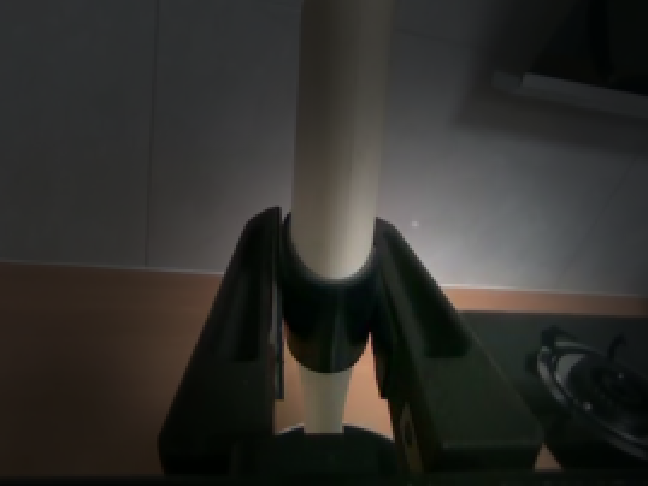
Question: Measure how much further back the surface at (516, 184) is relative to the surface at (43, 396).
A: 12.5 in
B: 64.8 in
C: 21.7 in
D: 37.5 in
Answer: A

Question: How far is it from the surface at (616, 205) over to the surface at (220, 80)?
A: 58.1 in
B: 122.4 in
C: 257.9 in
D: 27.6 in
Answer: D

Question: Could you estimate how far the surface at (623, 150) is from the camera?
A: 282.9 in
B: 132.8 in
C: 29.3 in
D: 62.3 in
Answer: C

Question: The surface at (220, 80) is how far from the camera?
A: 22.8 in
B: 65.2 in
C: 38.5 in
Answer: A

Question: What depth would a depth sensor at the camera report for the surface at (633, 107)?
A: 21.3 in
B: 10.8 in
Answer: A

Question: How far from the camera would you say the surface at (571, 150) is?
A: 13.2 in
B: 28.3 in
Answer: B

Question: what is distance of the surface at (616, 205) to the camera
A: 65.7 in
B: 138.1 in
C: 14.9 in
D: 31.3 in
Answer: D

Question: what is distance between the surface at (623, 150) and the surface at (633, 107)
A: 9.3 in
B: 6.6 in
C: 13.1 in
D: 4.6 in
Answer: A

